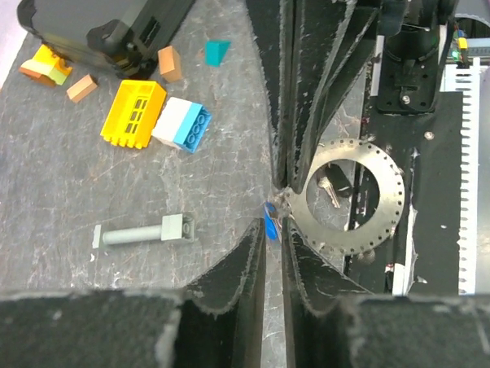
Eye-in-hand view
> Of the two upright gridlines in a rule-of-thirds overlay, which one, left or right, is closer to the silver key at (323, 181)?
right
> Which side border of the image, left or right, has more space between it and the silver key at (323, 181)?
left
